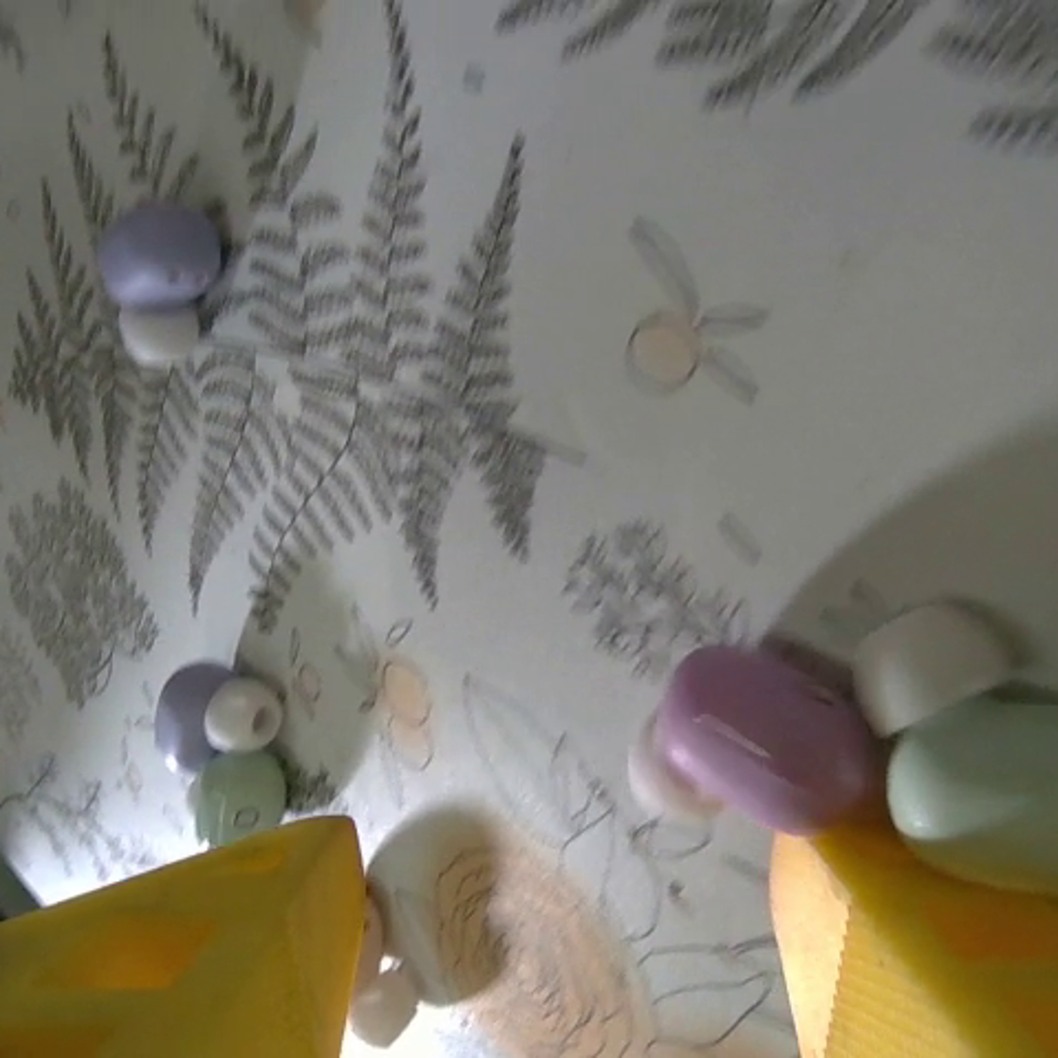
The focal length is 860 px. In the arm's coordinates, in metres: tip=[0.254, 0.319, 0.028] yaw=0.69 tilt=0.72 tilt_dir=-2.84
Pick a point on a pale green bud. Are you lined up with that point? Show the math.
Pale green bud: at (1037, 796)
Spot straight below the gripper: (648, 799)
Error right in the image ≈ 0.042 m
Error up in the image ≈ 0.018 m
Image right, in the arm's axes = (cos(yaw), sin(yaw)) = (cos(0.69), sin(0.69)) = (0.771, 0.637)
Image up, in the arm's axes = (-sin(yaw), cos(yaw)) = (-0.637, 0.771)
Move = error right · image right + error up · image up = 0.042 · (0.771, 0.637) + 0.018 · (-0.637, 0.771) = (0.021, 0.041) m
Goal = tip + move = (0.254, 0.319) + (0.021, 0.041) = (0.275, 0.360) m
Distance to move = √(0.021² + 0.041²) = 0.046 m
Lined up (within 0.02 m)? 0.046 ≥ 0.02, so no
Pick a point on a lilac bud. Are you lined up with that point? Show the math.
Lilac bud: at (761, 739)
Spot straight below the gripper: (648, 799)
Error right in the image ≈ 0.018 m
Error up in the image ≈ 0.016 m
Image right, in the arm's axes = (cos(yaw), sin(yaw)) = (cos(0.69), sin(0.69)) = (0.771, 0.637)
Image up, in the arm's axes = (-sin(yaw), cos(yaw)) = (-0.637, 0.771)
Move = error right · image right + error up · image up = 0.018 · (0.771, 0.637) + 0.016 · (-0.637, 0.771) = (0.004, 0.024) m
Goal = tip + move = (0.254, 0.319) + (0.004, 0.024) = (0.258, 0.343) m
Distance to move = √(0.004² + 0.024²) = 0.024 m
Lined up (within 0.02 m)? 0.024 ≥ 0.02, so no
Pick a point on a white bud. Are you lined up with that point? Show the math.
White bud: at (937, 660)
Spot straight below the gripper: (648, 799)
Error right in the image ≈ 0.032 m
Error up in the image ≈ 0.025 m
Image right, in the arm's axes = (cos(yaw), sin(yaw)) = (cos(0.69), sin(0.69)) = (0.771, 0.637)
Image up, in the arm's axes = (-sin(yaw), cos(yaw)) = (-0.637, 0.771)
Move = error right · image right + error up · image up = 0.032 · (0.771, 0.637) + 0.025 · (-0.637, 0.771) = (0.009, 0.040) m
Goal = tip + move = (0.254, 0.319) + (0.009, 0.040) = (0.263, 0.359) m
Distance to move = √(0.009² + 0.040²) = 0.041 m
Lined up (within 0.02 m)? 0.041 ≥ 0.02, so no
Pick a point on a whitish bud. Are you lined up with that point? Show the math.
Whitish bud: at (384, 1010)
Spot straight below the gripper: (648, 799)
Error right in the image ≈ -0.046 m
Error up in the image ≈ -0.049 m
Image right, in the arm's axes = (cos(yaw), sin(yaw)) = (cos(0.69), sin(0.69)) = (0.771, 0.637)
Image up, in the arm's axes = (-sin(yaw), cos(yaw)) = (-0.637, 0.771)
Move = error right · image right + error up · image up = -0.046 · (0.771, 0.637) + (-0.049) · (-0.637, 0.771) = (-0.004, -0.067) m
Goal = tip + move = (0.254, 0.319) + (-0.004, -0.067) = (0.250, 0.252) m
Distance to move = √((-0.004)² + (-0.067)²) = 0.067 m
Lined up (within 0.02 m)? 0.067 ≥ 0.02, so no
